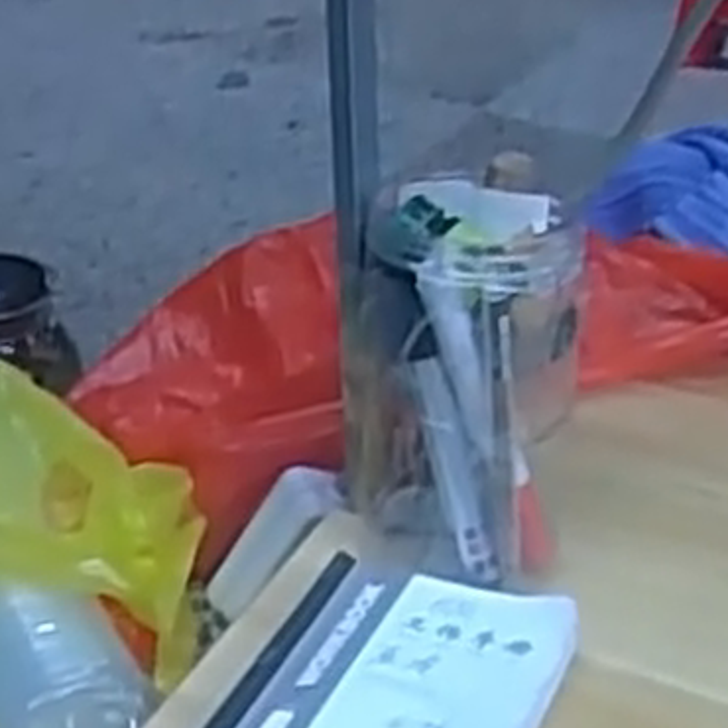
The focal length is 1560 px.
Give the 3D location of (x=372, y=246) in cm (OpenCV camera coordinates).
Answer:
(0.3, -4.5, 59.8)

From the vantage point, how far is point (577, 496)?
68.8 cm

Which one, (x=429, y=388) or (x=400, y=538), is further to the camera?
(x=400, y=538)

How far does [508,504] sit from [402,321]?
81 millimetres

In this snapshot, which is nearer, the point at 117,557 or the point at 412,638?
the point at 412,638

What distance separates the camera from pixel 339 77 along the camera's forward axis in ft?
1.921

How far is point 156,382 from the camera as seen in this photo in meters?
0.888

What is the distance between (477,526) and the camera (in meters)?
0.610

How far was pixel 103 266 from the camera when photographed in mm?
2380

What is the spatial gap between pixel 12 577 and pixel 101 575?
0.040 m

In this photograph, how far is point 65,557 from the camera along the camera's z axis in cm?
66.9

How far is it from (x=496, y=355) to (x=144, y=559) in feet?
0.603

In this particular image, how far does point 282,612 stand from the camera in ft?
1.995

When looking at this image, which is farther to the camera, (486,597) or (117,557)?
(117,557)

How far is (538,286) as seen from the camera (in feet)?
1.933

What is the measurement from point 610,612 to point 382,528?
100mm

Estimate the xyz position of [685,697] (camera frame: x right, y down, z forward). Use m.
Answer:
(0.115, 0.120, 0.589)

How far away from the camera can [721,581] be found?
0.646 metres

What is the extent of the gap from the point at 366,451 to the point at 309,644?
0.087 meters

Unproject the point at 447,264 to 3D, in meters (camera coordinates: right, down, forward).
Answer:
(0.030, -0.037, 0.574)
